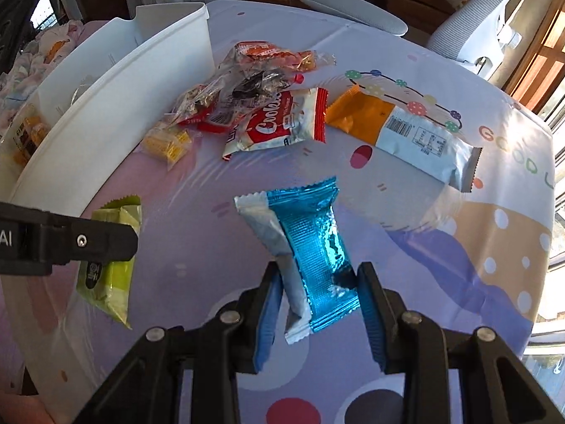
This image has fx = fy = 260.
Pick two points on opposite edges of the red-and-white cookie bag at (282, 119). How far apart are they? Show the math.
Actual size ~ 7.4 cm
Edges: (232, 129), (325, 112)
Apparent size = sqrt((325 - 232)**2 + (129 - 112)**2) = 95 px
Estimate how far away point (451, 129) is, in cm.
21.6
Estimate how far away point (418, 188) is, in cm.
18.6
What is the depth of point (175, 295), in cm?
14.7
